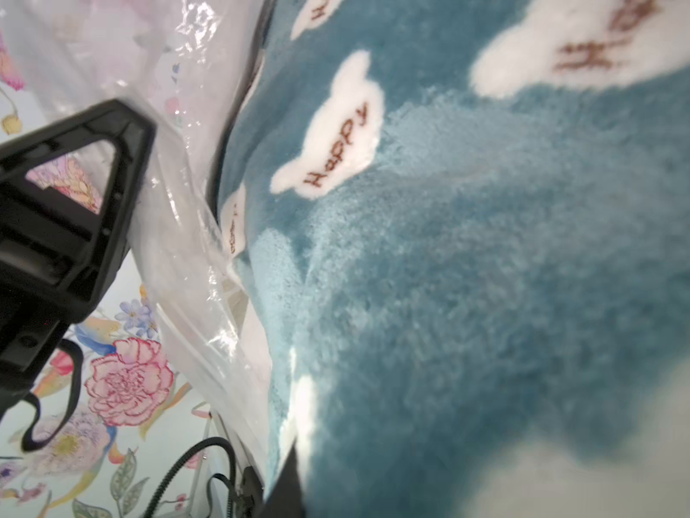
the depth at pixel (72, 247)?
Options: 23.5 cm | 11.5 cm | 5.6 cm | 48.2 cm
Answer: 11.5 cm
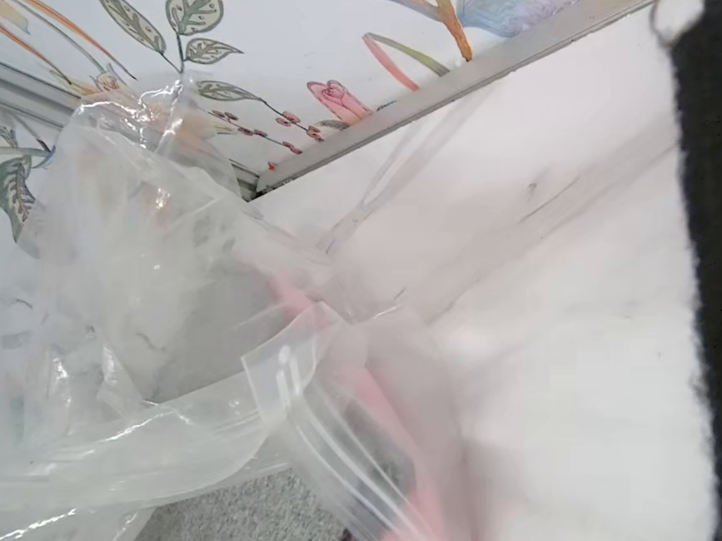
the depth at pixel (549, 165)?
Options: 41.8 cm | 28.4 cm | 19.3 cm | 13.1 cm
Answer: 28.4 cm
